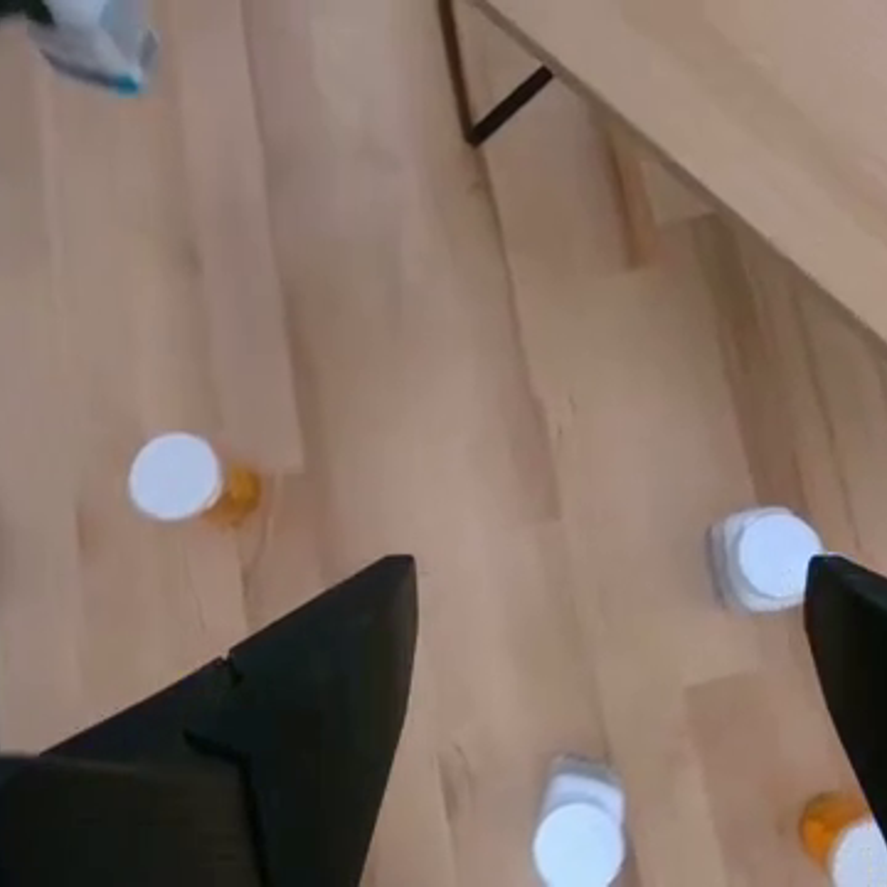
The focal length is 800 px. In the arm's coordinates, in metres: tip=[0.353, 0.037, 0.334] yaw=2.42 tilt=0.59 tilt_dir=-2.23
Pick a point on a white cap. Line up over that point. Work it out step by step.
White cap: pixel (176, 469)
Spot straight below the gripper: (590, 619)
Error right in the image ≈ -0.207 m
Error up in the image ≈ 0.070 m
Image right, in the arm's axes = (cos(yaw), sin(yaw)) = (cos(2.42), sin(2.42)) = (-0.751, 0.661)
Image up, in the arm's axes = (-sin(yaw), cos(yaw)) = (-0.661, -0.751)
Move = error right × image right + error up × image up = -0.207 × (-0.751, 0.661) + 0.070 × (-0.661, -0.751) = (0.109, -0.189) m
Target = tip + move = (0.353, 0.037) + (0.109, -0.189) = (0.462, -0.152) m
Distance to move = √(0.109² + (-0.189)²) = 0.218 m
Lined up already (within 0.02 m)? 0.218 ≥ 0.02, so no
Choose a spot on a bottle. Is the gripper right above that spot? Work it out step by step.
Bottle: pixel (94, 40)
Spot straight below the gripper: (590, 619)
Error right in the image ≈ -0.228 m
Error up in the image ≈ 0.254 m
Image right, in the arm's axes = (cos(yaw), sin(yaw)) = (cos(2.42), sin(2.42)) = (-0.751, 0.661)
Image up, in the arm's axes = (-sin(yaw), cos(yaw)) = (-0.661, -0.751)
Move = error right × image right + error up × image up = -0.228 × (-0.751, 0.661) + 0.254 × (-0.661, -0.751) = (0.003, -0.341) m
Target = tip + move = (0.353, 0.037) + (0.003, -0.341) = (0.356, -0.304) m
Distance to move = √(0.003² + (-0.341)²) = 0.341 m
Lined up (within 0.02 m)? 0.341 ≥ 0.02, so no
